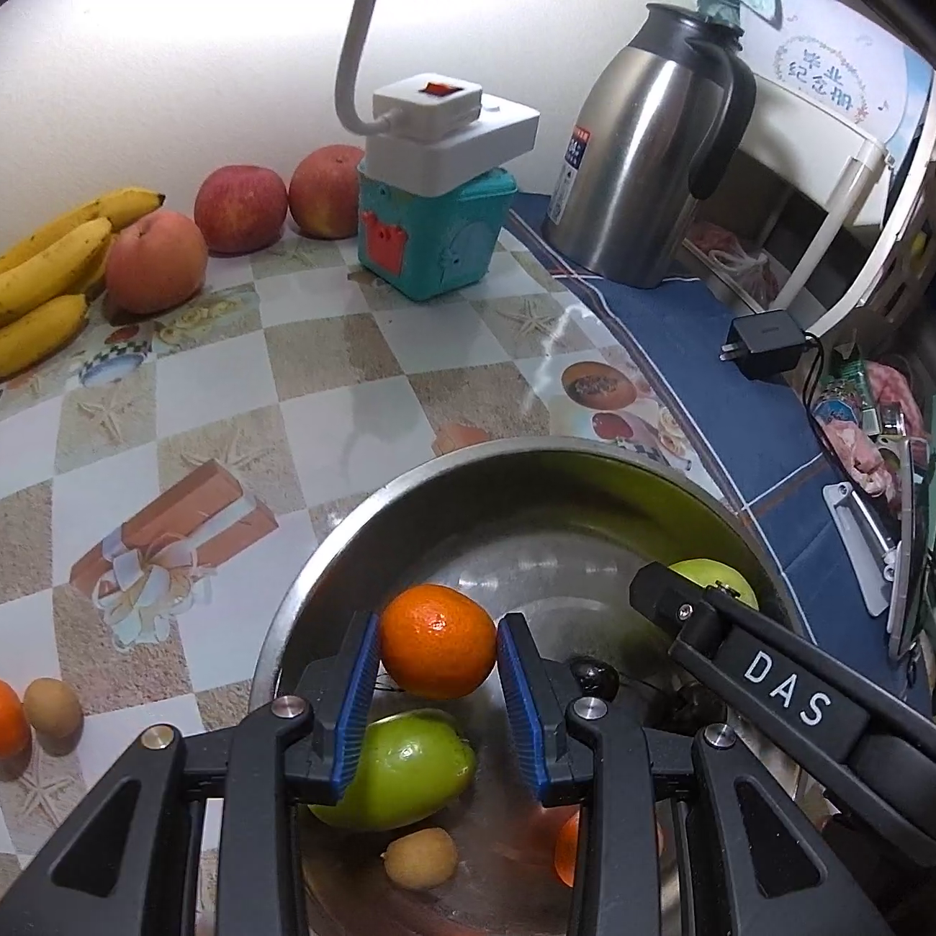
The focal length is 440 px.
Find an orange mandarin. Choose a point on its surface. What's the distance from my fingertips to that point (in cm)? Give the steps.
Where the fingertips would meet: pixel (432, 622), depth ≈ 13.1 cm
Orange mandarin: pixel (436, 641), depth ≈ 11.1 cm
Forward = object depth - fingertip depth = 11.1 - 13.1 = -2.0 cm
Right of the fingertips ≈ 0.1 cm
Down from the fingertips ≈ 0.0 cm
Total distance = sqrt(forward^2 + right^2 + down^2) = sqrt((-2.0)^2 + 0.1^2 + 0.0^2) = 2.0 cm
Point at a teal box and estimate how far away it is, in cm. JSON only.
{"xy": [433, 230], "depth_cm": 21.5}
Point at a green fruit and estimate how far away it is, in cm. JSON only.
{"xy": [404, 770], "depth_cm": 11.4}
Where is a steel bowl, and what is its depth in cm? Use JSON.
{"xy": [310, 576], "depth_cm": 14.0}
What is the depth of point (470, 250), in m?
0.25
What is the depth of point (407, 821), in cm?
11.4
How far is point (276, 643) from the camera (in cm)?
12.8
